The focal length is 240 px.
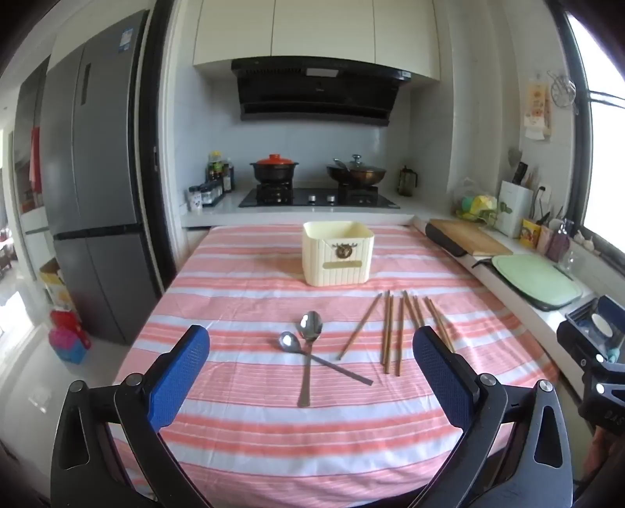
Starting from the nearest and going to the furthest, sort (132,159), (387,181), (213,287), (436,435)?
(436,435)
(213,287)
(132,159)
(387,181)

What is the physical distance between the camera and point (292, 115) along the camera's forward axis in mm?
1206

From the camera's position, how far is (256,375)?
0.344 metres

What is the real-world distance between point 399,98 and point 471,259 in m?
1.228

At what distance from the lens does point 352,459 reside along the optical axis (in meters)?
0.218

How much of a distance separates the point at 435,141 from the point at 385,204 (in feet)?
1.613

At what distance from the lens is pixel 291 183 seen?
1210mm

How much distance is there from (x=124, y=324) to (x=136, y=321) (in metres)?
0.127

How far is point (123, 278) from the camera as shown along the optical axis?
0.947 meters

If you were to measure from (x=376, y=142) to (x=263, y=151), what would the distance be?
2.344ft

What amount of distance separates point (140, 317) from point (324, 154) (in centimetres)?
144.5

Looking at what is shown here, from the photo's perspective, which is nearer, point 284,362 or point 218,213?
point 284,362

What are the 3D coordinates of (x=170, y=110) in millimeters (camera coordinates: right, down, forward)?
(-542, -576, 686)

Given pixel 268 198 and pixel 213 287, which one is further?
pixel 268 198

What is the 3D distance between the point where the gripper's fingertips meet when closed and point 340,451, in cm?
23.2

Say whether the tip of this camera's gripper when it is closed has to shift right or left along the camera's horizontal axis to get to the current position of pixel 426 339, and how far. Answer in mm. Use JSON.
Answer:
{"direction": "right", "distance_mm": 52}

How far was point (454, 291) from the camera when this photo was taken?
563 millimetres

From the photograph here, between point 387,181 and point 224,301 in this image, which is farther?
point 387,181

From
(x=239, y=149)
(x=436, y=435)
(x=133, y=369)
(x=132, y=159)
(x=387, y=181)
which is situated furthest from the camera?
(x=387, y=181)

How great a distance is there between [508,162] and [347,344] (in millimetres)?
1178

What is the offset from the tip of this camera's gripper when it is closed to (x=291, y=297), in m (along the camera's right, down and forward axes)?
(-0.043, 0.052, 0.411)

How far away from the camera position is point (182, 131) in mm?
844

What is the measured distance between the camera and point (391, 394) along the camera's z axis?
31.0 centimetres

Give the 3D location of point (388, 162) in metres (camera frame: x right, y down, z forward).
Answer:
(0.512, -0.634, 1.443)

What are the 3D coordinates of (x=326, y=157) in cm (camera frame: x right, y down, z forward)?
(10.0, -63.0, 141.3)

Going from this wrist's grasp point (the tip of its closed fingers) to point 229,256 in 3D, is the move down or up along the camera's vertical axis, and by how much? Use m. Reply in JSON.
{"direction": "up", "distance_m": 0.042}

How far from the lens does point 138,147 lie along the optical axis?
0.696m
